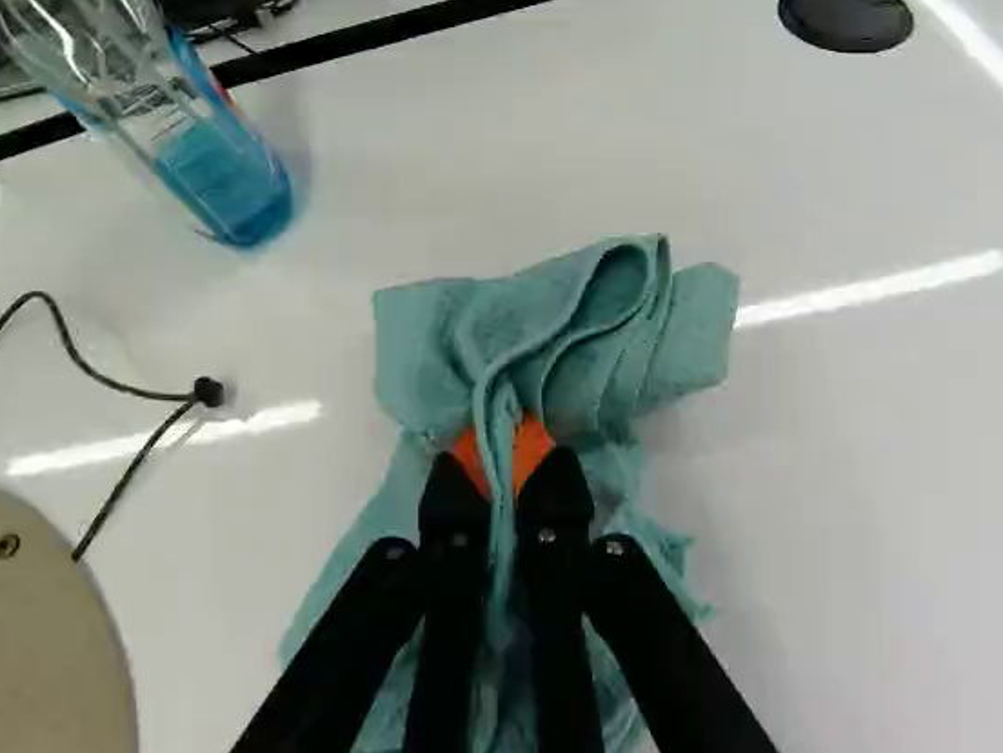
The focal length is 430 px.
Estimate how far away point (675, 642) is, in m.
0.097
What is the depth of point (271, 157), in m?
0.268
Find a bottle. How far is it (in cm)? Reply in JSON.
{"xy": [69, 11], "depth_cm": 16.6}
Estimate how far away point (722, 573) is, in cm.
18.3
